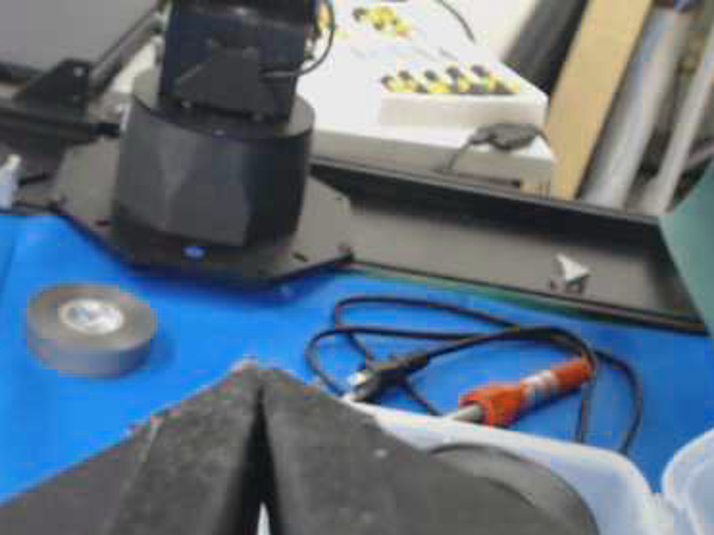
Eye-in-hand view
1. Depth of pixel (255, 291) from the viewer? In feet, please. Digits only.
2.5
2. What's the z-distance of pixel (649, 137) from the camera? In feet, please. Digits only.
9.1
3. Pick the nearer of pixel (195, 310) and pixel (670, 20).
pixel (195, 310)
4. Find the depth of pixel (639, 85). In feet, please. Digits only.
8.8
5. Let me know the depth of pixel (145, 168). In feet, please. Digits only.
2.5
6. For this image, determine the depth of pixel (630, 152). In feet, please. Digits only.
9.0
